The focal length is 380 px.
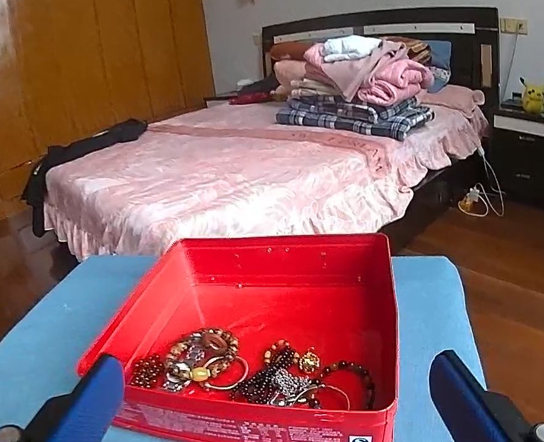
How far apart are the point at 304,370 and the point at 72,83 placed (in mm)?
3308

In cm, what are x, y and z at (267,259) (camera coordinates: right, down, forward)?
(-0.5, 4.5, 44.0)

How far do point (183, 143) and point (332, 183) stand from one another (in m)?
0.750

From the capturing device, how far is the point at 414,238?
1.520m

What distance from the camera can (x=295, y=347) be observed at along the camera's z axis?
354mm

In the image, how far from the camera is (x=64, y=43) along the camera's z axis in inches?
104.26

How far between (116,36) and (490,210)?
3.233 m

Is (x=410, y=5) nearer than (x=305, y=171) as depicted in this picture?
No

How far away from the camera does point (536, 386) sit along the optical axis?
0.753m

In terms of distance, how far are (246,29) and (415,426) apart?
355.2cm

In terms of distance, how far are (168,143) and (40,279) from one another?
1.017 m

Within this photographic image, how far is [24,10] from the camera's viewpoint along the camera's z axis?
2289 mm

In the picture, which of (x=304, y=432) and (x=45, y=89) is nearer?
(x=304, y=432)

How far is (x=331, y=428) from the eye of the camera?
0.703 ft

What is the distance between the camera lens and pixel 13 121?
251.9 cm

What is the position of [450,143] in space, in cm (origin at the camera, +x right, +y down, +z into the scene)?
(81.0, -36.5, 158.5)

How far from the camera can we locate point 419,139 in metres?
1.399

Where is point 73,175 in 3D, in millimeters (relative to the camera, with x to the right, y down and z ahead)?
(-774, -186, 1346)

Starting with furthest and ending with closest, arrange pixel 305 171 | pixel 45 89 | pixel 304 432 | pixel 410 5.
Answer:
1. pixel 45 89
2. pixel 410 5
3. pixel 305 171
4. pixel 304 432

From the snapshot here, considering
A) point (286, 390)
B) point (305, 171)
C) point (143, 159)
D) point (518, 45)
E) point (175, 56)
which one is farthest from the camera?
point (175, 56)

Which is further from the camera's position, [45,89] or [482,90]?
[45,89]

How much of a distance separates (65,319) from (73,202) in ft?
3.186

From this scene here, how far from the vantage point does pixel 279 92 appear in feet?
8.147
